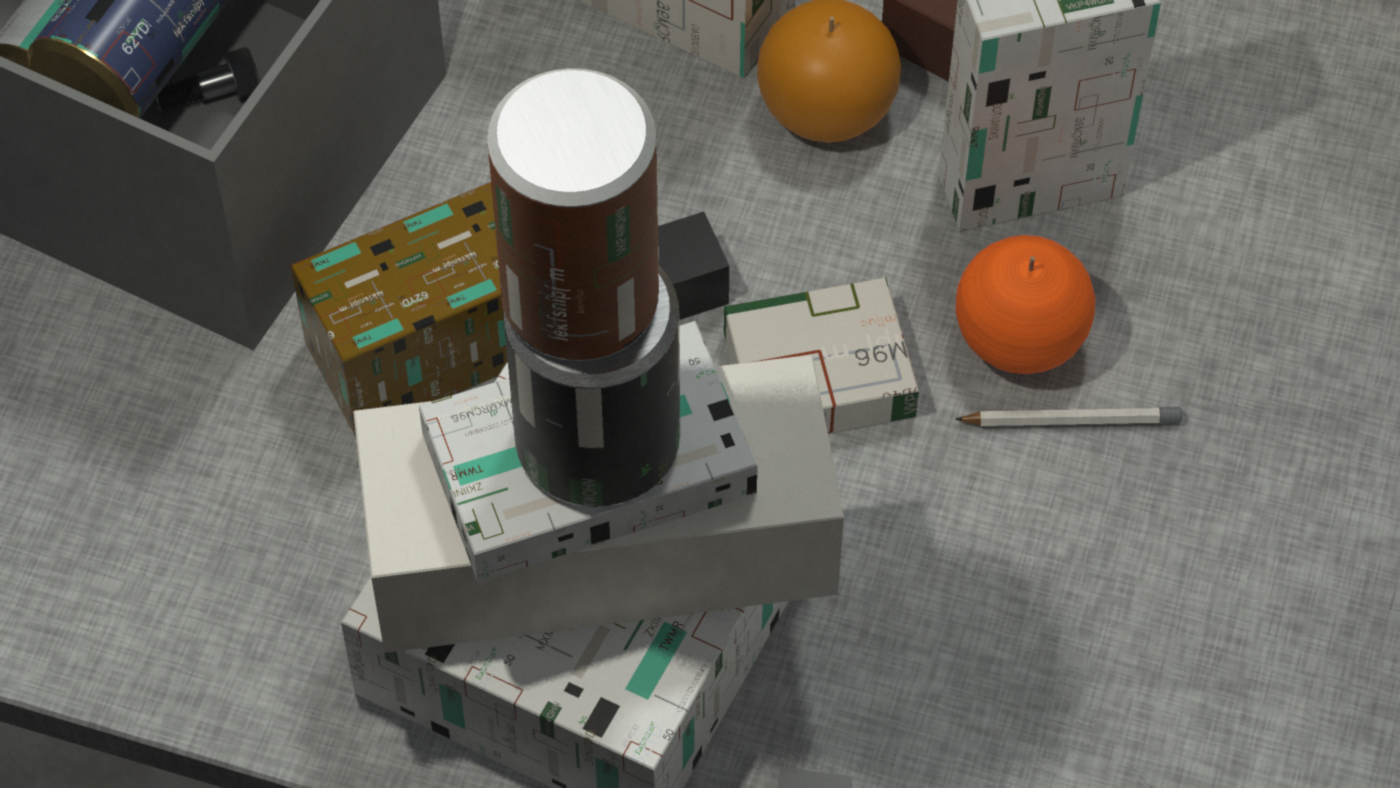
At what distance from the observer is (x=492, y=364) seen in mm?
1721

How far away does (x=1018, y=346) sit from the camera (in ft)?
5.545

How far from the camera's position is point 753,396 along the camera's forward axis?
1.549m

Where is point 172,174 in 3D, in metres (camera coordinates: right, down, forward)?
(-0.256, -0.106, 1.627)

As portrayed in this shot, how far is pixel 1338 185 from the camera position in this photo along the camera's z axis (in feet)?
5.893

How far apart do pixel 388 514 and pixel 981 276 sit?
1.163 ft

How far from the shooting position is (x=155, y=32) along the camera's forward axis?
170.5cm

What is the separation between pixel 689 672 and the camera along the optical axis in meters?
1.560

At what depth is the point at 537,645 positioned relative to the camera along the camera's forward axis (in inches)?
61.68

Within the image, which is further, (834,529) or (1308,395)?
(1308,395)

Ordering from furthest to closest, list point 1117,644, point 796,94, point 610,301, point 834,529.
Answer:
point 796,94 → point 1117,644 → point 834,529 → point 610,301

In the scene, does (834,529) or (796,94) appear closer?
(834,529)

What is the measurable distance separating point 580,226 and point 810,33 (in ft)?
1.582

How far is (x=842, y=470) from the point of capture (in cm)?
170.5

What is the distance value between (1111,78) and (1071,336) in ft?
0.432

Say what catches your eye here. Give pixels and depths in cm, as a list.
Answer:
- cube [694, 264]: 172.6 cm
- box [839, 346]: 171.1 cm

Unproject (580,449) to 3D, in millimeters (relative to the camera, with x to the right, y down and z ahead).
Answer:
(-51, 24, 1440)

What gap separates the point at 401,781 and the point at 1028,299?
0.393 m
